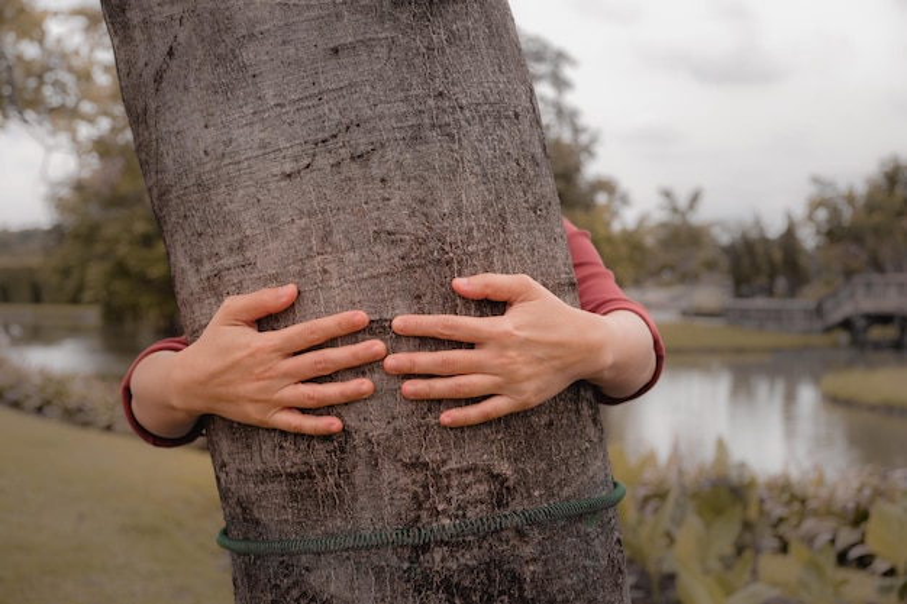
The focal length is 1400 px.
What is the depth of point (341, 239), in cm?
101.4
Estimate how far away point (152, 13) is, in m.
1.06
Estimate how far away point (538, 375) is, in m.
1.02
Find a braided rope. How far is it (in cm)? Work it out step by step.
Pixel: (420, 533)
Edges: (223, 548), (620, 498)
Span in the image = √((620 - 223)² + (548 - 498)²) = 400 px
True span ≈ 29.0 cm
Depth = focal length · true span / span in the image = 1400 · 29.0 / 400 = 101.5 cm
